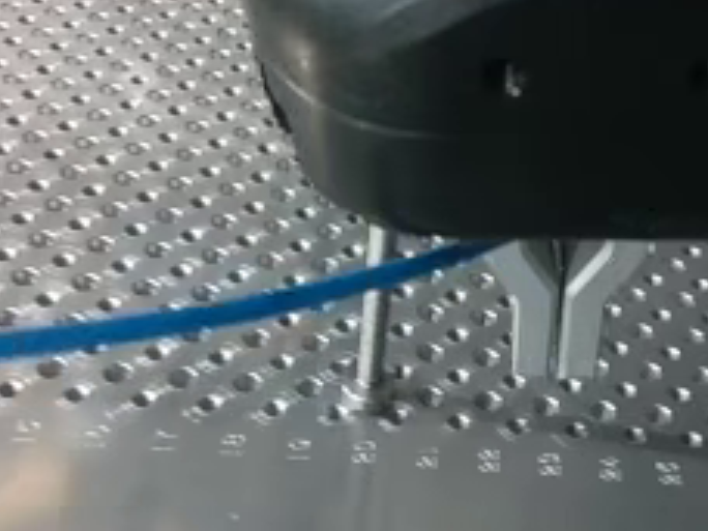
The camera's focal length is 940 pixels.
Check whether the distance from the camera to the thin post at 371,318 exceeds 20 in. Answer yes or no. no
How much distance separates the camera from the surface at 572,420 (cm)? 31
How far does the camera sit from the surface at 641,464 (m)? 0.30
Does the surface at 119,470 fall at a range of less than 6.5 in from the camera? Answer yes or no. no
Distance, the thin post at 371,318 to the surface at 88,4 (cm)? 28
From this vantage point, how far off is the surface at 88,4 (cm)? 49
